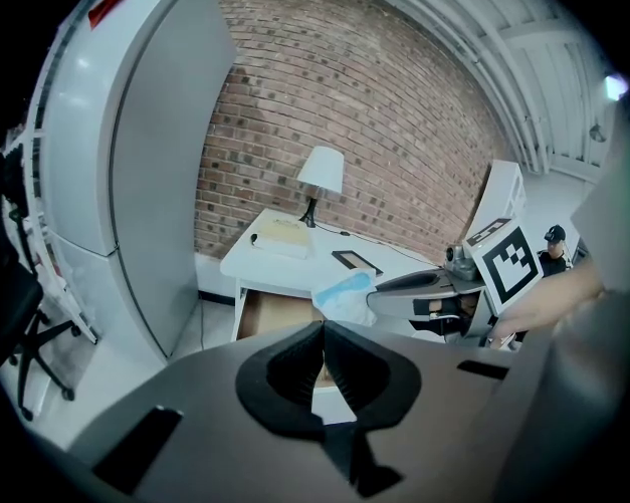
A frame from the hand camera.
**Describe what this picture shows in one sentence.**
A gripper with black fingers is held in front of a white desk with a lamp and an open drawer, in a room with a brick wall and a large refrigerator-like cabinet.

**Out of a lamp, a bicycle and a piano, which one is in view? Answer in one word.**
Lamp

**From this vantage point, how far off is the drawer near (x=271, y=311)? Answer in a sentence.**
The scene depth at the drawer near (x=271, y=311) is 495 mm.

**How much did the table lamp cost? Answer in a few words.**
Can't tell from the photo.

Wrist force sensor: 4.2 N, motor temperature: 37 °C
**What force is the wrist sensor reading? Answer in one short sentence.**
The wrist force sensor reads 4.2 N.

